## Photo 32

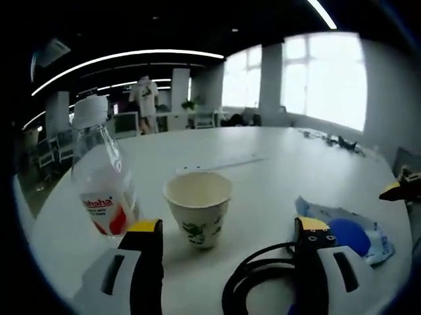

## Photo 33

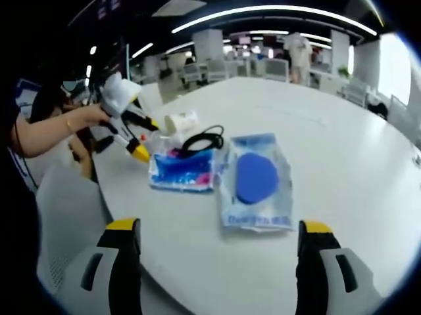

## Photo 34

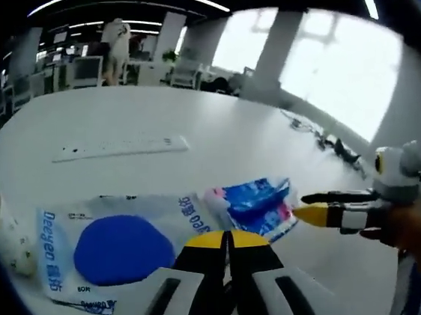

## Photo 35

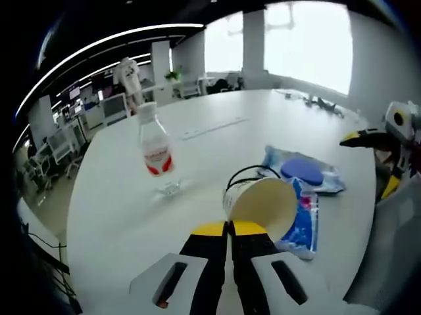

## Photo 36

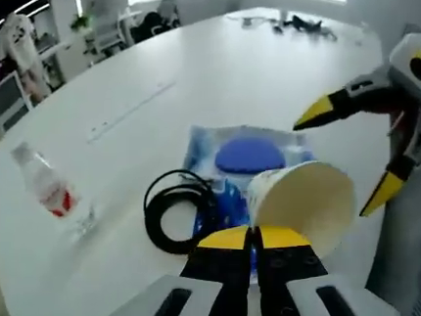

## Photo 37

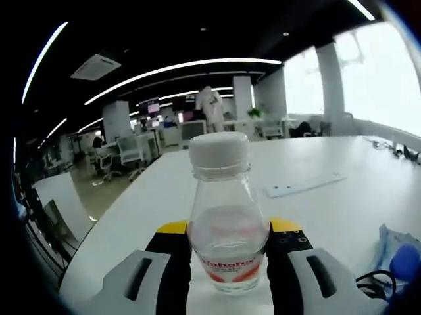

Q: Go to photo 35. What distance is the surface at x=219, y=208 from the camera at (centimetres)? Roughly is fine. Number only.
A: 24
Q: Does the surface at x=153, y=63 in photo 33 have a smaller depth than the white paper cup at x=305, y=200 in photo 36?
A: no
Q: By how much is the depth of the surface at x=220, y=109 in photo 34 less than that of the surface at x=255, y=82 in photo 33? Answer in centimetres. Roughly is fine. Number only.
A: 20
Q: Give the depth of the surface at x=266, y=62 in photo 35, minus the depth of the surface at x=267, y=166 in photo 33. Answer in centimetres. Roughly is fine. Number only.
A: 195
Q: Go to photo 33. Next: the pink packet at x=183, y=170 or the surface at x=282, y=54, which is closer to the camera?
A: pink packet at x=183, y=170
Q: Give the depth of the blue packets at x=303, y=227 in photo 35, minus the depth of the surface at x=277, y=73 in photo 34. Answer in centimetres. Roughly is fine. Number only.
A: -202
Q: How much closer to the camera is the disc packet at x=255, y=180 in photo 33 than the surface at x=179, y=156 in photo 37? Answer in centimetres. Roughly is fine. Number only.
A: 50
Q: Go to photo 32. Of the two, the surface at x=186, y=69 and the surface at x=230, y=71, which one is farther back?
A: surface at x=186, y=69
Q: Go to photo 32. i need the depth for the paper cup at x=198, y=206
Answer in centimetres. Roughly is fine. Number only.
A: 11
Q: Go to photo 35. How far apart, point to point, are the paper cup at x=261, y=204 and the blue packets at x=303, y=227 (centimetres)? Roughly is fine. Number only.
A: 14
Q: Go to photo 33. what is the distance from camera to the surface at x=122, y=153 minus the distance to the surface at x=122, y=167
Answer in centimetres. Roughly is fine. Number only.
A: 5
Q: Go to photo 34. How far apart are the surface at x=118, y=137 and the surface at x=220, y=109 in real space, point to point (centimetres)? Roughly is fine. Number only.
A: 42
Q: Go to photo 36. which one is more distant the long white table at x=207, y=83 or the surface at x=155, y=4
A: surface at x=155, y=4
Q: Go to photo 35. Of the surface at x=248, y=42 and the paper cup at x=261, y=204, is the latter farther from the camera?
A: no
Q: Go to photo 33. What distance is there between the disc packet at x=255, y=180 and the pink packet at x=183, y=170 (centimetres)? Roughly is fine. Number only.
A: 14
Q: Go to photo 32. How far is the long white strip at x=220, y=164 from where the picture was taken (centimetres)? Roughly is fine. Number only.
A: 40
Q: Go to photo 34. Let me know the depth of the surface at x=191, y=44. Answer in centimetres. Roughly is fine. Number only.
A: 428
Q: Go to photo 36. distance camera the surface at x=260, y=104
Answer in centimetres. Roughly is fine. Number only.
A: 45
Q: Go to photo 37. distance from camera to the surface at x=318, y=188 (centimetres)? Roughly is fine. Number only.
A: 30
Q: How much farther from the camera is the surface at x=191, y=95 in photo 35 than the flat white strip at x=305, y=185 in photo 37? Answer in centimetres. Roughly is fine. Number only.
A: 260
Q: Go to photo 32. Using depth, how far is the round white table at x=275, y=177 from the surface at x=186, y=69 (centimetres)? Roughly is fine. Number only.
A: 582
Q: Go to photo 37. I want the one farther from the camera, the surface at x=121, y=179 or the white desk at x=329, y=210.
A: surface at x=121, y=179
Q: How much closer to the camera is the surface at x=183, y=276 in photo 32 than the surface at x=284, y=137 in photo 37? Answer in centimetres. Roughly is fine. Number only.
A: 279
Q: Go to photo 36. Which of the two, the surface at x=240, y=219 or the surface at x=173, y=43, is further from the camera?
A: surface at x=173, y=43
